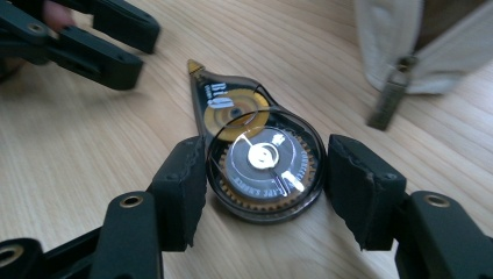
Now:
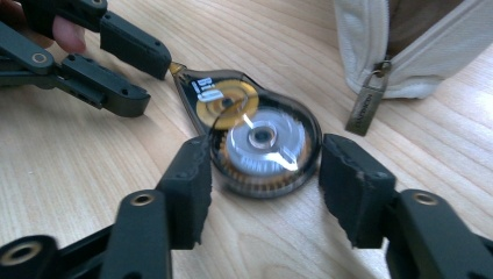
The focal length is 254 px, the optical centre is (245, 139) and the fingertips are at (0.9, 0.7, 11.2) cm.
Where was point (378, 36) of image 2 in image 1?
[406, 30]
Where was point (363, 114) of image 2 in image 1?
[385, 109]
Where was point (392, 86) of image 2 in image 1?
[416, 81]
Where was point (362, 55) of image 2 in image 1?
[387, 49]
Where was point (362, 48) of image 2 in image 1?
[388, 42]
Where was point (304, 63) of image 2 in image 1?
[321, 58]
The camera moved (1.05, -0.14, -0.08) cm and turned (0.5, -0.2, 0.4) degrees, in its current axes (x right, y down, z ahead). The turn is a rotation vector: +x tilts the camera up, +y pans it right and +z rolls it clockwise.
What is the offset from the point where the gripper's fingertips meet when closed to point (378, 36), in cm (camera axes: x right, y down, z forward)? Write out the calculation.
Match in image 1: (406, 30)
Lens distortion: small
Corrected for the turn = (406, 30) rotated by (-0.5, 0.2, -0.4) degrees = (406, 31)
Parallax in x = 406 - 378 = 28 px
Pixels from centre = 406 - 245 = 161 px
Depth = (focal length * move right - pixels from centre * move ahead) / parallax = (254 * 1.05 - 161 * (-0.08)) / 28 = (266.7 - (-12.88)) / 28 = 279.58 / 28 = 10.0 cm
Right of the camera = (x - centre x) * depth / focal length = (378 - 245) * 10.0 / 254 = 5.2 cm
Down from the camera = (y - centre y) * depth / focal length = (36 - 139) * 10.0 / 254 = -4.1 cm
Offset = (right, down, depth) - fingertips = (5.2, -4.1, 10.0) - (0.9, 0.7, 11.2) = (4.3, -4.8, -1.2) cm
Would closing now pinch that exact spot? no
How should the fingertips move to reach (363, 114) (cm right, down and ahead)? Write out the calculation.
Match in image 1: (385, 109)
Lens distortion: small
Corrected for the turn = (385, 109) rotated by (-0.5, 0.2, -0.4) degrees = (386, 110)
Parallax in x = 386 - 363 = 23 px
Pixels from centre = 386 - 245 = 141 px
Depth = (focal length * move right - pixels from centre * move ahead) / parallax = (254 * 1.05 - 141 * (-0.08)) / 23 = (266.7 - (-11.28)) / 23 = 277.98 / 23 = 12.1 cm
Right of the camera = (x - centre x) * depth / focal length = (363 - 245) * 12.1 / 254 = 5.6 cm
Down from the camera = (y - centre y) * depth / focal length = (114 - 139) * 12.1 / 254 = -1.2 cm
Offset = (right, down, depth) - fingertips = (5.6, -1.2, 12.1) - (0.9, 0.7, 11.2) = (4.7, -1.9, 0.9) cm
Would closing now pinch that exact spot? maybe
